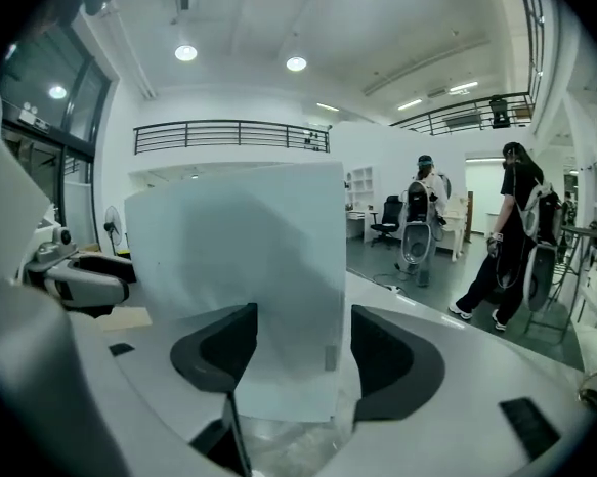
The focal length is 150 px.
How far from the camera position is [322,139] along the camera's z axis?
488.7cm

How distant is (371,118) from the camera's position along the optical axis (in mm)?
5299

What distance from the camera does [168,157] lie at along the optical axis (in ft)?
9.98

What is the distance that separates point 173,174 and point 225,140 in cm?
204.3

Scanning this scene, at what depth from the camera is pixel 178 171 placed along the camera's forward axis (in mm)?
3697

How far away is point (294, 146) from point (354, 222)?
304.3 cm

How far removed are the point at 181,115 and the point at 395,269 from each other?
607.9 cm

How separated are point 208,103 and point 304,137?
3.19 metres

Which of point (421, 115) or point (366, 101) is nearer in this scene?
point (421, 115)

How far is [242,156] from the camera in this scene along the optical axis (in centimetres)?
376.1

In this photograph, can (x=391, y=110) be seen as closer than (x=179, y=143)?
No

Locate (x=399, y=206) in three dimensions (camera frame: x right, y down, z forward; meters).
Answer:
(2.135, -0.667, 2.850)

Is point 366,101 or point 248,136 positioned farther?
point 366,101

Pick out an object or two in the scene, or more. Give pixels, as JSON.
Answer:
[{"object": "table", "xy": [462, 377]}, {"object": "white box", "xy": [249, 273]}]

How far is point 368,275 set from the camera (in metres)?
1.96

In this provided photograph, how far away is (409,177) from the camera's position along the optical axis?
8.684 ft

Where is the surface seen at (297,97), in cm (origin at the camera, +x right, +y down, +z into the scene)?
(-7.1, -480.9, 413.3)

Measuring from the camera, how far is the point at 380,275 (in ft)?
6.21
